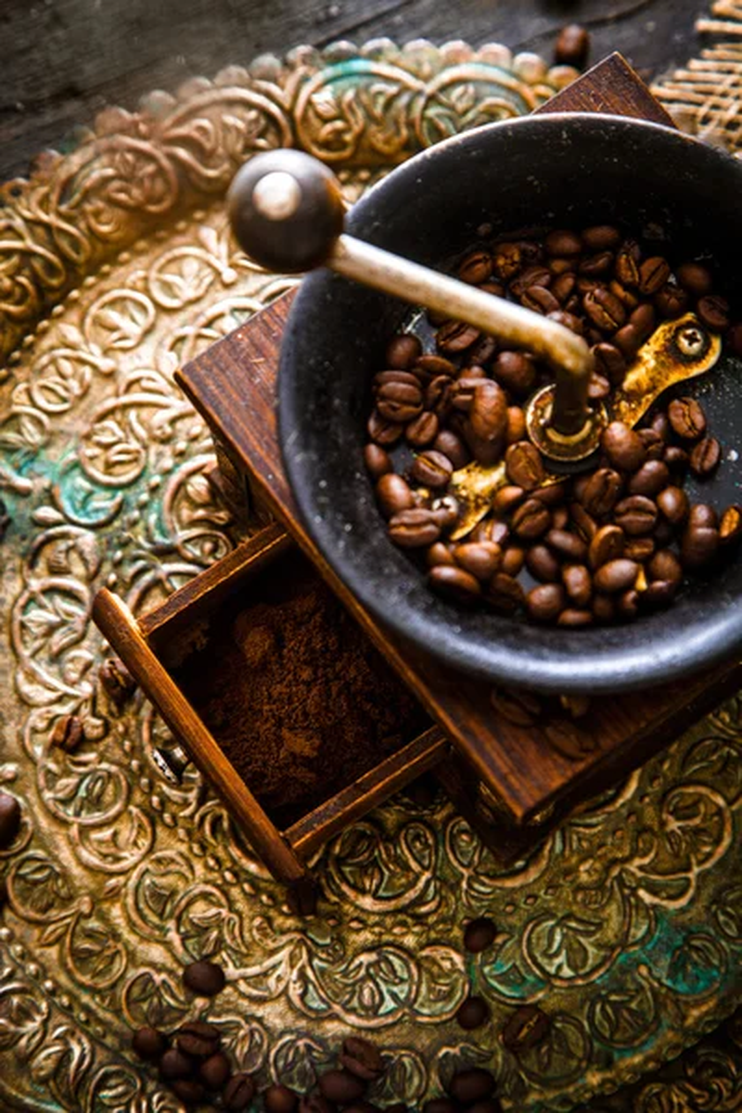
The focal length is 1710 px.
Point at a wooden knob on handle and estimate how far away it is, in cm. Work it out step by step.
Location: (286, 210)
Opposite edges: (266, 153), (308, 269)
Size in the image = sqrt((308 - 266)^2 + (269 - 153)^2) = 123 px
Real size: about 1.7 cm
Distance from the camera = focal length * real size / size in the image = 1710 * 1.7 / 123 = 23.6 cm
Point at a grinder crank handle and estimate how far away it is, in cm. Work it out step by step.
Location: (314, 236)
Opposite edges: (236, 177), (585, 388)
Size in the image = sqrt((585 - 236)^2 + (388 - 177)^2) = 408 px
Real size: about 5.6 cm
Distance from the camera = focal length * real size / size in the image = 1710 * 5.6 / 408 = 23.5 cm
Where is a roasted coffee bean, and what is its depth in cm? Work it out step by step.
Location: (488, 418)
Opposite edges: (488, 383), (490, 462)
Size in the image = sqrt((490 - 488)^2 + (462 - 383)^2) = 79 px
Real size: about 1.2 cm
Distance from the camera = focal length * real size / size in the image = 1710 * 1.2 / 79 = 26.0 cm
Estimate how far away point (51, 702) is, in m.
0.334
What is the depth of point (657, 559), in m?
0.269
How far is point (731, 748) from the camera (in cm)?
33.1
